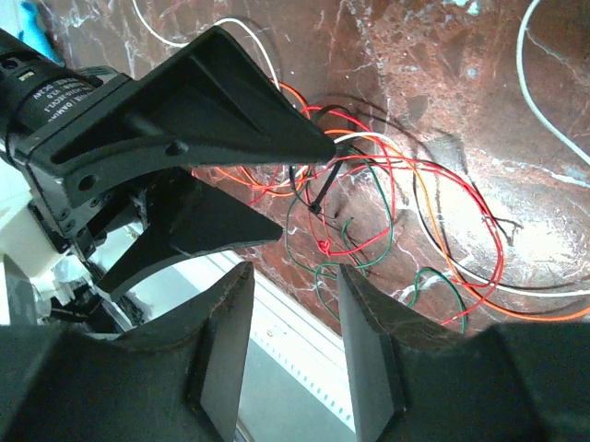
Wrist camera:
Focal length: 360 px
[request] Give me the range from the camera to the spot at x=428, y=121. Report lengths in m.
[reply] 0.216m.
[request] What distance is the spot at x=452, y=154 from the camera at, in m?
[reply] 0.215m.
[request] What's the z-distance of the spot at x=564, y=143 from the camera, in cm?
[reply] 17.6cm.
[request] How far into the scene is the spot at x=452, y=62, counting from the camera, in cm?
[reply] 19.4cm.
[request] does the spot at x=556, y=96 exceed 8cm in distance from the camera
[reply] Yes.
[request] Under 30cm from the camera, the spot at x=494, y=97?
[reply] Yes.
